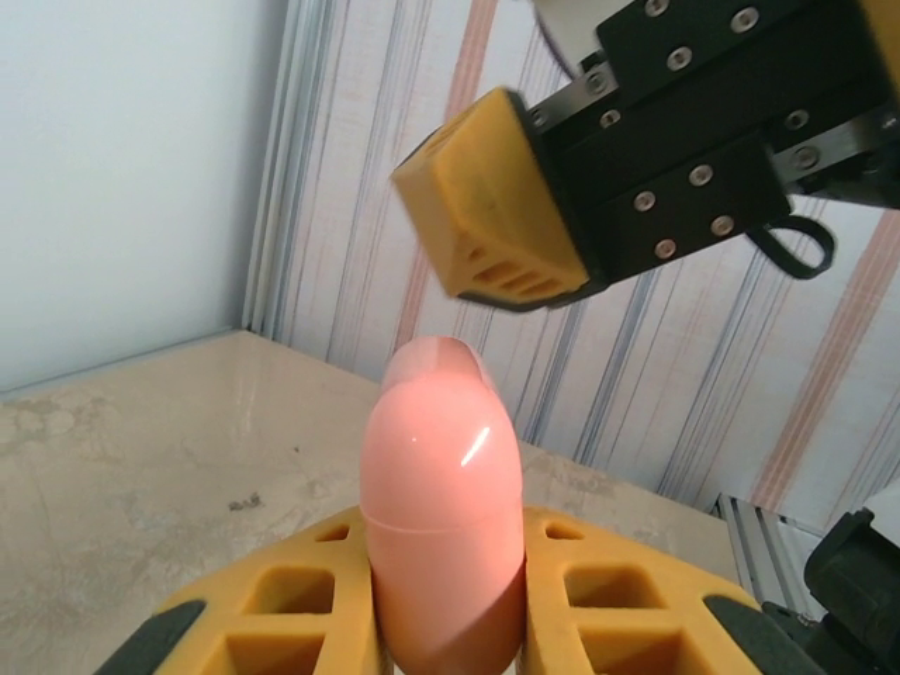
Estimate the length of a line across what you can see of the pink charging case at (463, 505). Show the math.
True size: about 2.0 cm
Opposite edges: (360, 508), (522, 504)
Size in pixels = sqrt((522 - 360)^2 + (508 - 504)^2) = 162 px
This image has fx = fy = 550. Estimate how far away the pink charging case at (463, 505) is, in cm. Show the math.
Depth = focal length * true size / size in pixels = 550 * 2.0 / 162 = 6.8 cm
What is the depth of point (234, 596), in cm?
6.3
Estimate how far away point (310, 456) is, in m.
0.563
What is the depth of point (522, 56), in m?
0.691
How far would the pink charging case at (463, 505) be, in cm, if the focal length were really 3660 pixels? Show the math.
Depth = focal length * true size / size in pixels = 3660 * 2.0 / 162 = 45.2 cm
